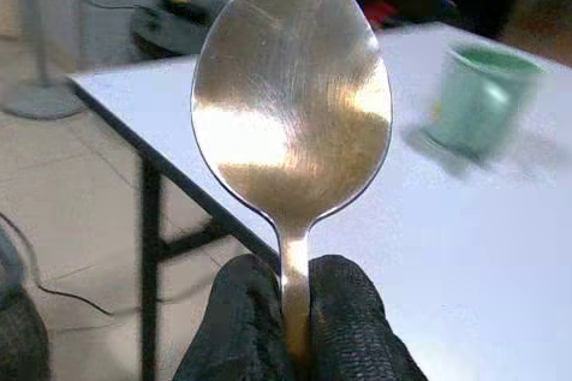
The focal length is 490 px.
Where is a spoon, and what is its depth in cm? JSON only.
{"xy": [293, 103], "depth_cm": 11.4}
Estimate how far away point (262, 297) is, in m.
0.084
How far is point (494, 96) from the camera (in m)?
0.406
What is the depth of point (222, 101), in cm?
11.6
